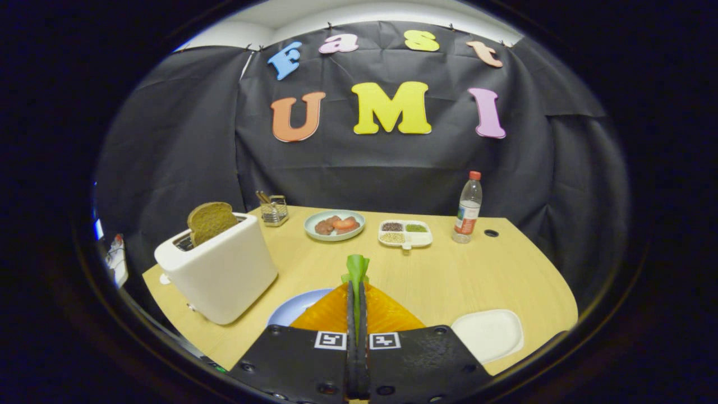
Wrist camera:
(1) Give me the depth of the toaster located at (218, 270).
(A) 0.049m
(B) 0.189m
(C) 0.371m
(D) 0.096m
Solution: (B)
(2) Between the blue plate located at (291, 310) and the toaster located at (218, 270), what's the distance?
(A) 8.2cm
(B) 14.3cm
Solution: (B)
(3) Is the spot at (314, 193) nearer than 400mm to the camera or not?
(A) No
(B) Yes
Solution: (A)
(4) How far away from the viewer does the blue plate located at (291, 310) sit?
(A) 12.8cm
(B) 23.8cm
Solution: (B)
